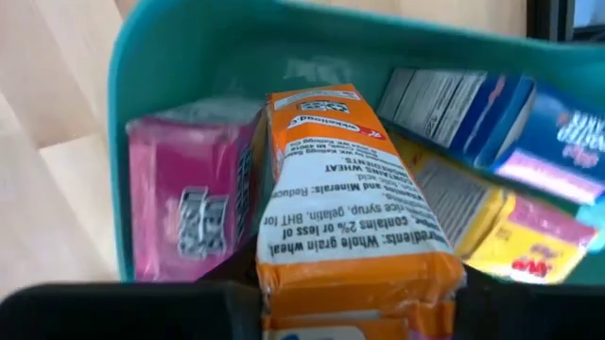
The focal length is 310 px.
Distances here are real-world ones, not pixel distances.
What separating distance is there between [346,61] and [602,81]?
0.148m

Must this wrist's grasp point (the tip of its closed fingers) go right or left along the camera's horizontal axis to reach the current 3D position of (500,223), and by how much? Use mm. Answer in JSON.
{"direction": "right", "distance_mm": 81}

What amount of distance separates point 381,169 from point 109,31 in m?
0.208

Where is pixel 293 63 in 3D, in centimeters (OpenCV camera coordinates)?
(-0.5, -7.5, 21.9)

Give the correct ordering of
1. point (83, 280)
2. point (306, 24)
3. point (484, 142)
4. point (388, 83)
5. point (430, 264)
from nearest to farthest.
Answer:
1. point (430, 264)
2. point (484, 142)
3. point (306, 24)
4. point (388, 83)
5. point (83, 280)

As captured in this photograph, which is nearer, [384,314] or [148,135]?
[384,314]

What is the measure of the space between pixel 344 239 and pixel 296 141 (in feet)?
0.138

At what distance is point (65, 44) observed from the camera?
0.200 metres

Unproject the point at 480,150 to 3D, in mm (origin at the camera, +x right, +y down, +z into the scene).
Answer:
(81, -8, 137)

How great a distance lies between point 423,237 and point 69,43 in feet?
0.798

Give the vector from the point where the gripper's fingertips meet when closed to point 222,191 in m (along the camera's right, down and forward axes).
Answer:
(-0.039, -0.010, 0.002)

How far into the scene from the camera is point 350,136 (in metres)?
0.101

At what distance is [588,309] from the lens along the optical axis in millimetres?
35

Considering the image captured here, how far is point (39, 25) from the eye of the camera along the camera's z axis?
0.638 ft

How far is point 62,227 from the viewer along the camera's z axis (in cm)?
24.0

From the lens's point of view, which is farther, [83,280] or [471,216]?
[83,280]

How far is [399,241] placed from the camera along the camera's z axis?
0.210 feet

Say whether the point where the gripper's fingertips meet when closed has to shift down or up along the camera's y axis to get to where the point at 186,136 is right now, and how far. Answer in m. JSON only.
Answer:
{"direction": "up", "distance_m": 0.030}

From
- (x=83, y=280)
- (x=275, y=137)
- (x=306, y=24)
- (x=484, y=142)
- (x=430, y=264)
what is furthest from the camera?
(x=83, y=280)

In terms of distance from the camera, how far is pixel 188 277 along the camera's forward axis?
0.390 feet

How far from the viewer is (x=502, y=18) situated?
23.1cm

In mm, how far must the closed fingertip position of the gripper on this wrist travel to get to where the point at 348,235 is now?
43

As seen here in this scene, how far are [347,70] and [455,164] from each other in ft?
0.347

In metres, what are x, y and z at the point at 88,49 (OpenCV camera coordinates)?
(-0.141, -0.079, 0.203)

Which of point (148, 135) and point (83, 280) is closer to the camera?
point (148, 135)

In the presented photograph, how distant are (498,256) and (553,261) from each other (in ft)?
0.091

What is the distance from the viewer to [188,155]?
10.7 centimetres
